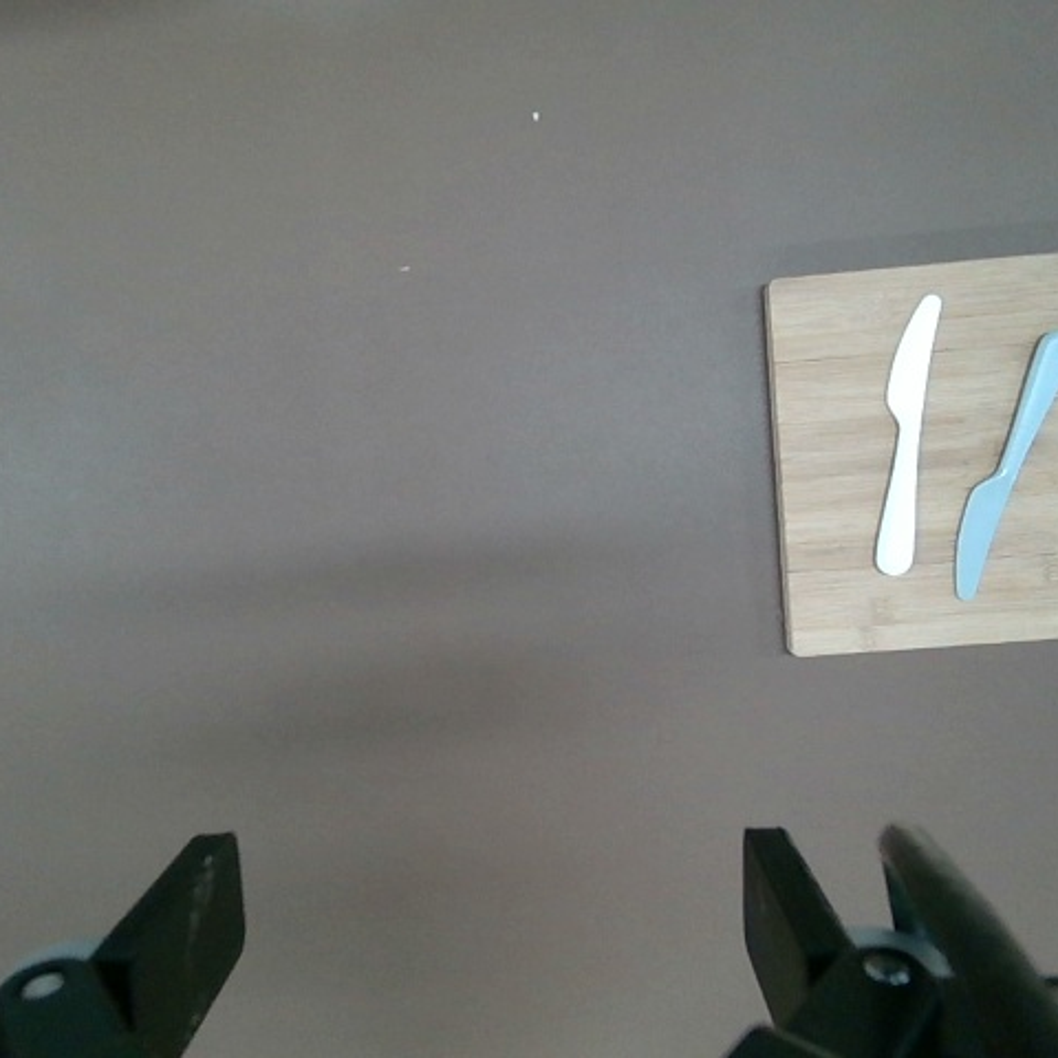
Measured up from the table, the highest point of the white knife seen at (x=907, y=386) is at 0.016 m.
